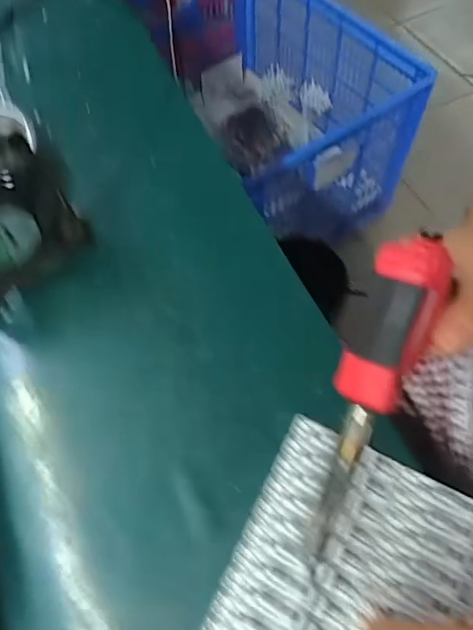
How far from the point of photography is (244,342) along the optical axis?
0.388 meters

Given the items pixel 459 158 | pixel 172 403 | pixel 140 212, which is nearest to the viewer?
pixel 172 403

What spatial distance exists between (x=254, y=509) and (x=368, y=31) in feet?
3.171

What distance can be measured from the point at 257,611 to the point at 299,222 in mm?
866

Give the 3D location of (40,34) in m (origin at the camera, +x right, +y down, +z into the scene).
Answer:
(-0.248, -0.357, 0.566)

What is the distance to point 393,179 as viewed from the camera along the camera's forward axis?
1.170m

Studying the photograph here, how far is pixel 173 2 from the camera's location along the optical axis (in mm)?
1258

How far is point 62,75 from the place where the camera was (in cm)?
53.3

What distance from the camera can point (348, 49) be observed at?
1.048 m

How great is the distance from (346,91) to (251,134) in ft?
0.971

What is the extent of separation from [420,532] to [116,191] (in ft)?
1.192

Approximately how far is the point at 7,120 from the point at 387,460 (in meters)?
0.471

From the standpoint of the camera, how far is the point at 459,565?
317 mm

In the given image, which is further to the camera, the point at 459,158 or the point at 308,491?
the point at 459,158

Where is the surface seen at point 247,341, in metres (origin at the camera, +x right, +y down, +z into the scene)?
(0.007, 0.017, 0.388)

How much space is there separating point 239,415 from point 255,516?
0.067 meters

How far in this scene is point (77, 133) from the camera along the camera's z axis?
0.489 metres

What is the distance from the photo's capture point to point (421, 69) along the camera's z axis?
2.989 ft

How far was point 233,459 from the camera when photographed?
354 millimetres

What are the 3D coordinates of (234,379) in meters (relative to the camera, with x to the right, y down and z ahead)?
(-0.004, 0.045, 0.378)

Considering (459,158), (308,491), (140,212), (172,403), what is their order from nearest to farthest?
(308,491)
(172,403)
(140,212)
(459,158)

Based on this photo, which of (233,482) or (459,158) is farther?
(459,158)

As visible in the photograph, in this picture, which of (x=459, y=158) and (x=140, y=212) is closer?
(x=140, y=212)
